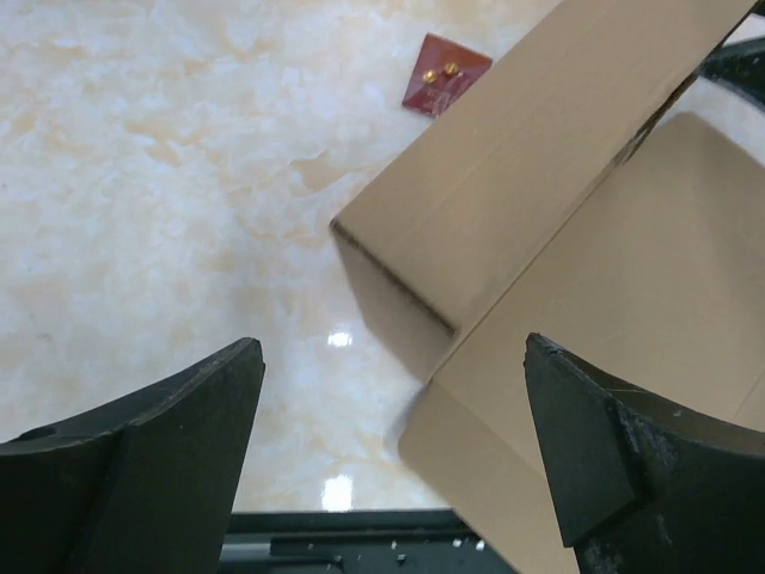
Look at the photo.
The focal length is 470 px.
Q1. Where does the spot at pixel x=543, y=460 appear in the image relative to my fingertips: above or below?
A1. below

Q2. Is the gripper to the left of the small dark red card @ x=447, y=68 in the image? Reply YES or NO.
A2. YES

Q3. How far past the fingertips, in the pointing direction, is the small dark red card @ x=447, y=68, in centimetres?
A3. roughly 29.3 cm

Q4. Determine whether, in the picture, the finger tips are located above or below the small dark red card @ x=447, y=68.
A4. below

